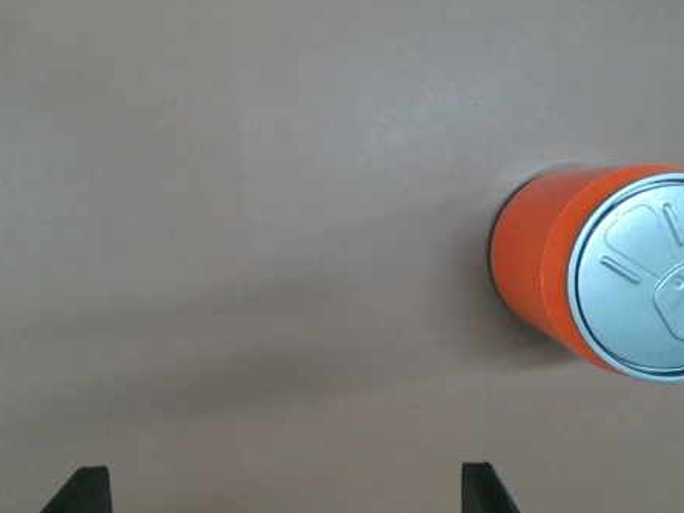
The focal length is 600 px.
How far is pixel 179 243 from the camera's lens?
2.173 feet

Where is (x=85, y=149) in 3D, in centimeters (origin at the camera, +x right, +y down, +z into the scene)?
(-28.4, -11.8, 64.8)

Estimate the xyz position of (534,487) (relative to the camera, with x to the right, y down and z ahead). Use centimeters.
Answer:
(22.5, 27.2, 70.1)

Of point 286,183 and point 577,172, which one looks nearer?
point 577,172

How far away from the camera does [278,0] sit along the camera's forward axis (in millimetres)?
631

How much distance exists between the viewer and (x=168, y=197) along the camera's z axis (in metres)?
0.656

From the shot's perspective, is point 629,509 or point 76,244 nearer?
point 76,244

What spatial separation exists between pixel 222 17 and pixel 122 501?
0.569 meters

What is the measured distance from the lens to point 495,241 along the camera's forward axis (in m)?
0.643

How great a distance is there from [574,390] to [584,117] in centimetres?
30.8

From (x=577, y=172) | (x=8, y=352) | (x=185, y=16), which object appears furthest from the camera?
(x=8, y=352)

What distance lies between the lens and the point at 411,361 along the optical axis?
26.86 inches

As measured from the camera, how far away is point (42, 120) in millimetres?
644

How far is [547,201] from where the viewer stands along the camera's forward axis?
1.790ft

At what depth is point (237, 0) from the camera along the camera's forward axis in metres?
0.631

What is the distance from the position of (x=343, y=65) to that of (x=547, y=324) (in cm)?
34.1

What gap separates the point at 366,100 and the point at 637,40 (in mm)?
297

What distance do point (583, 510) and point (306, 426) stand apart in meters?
0.342

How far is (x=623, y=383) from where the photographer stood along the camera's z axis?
27.06 inches

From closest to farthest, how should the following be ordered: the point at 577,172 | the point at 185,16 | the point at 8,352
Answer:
the point at 577,172 → the point at 185,16 → the point at 8,352

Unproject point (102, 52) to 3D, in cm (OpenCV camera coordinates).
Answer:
(-26.1, -22.1, 63.6)

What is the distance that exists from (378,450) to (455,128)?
0.378 metres

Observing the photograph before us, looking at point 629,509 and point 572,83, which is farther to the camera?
point 629,509
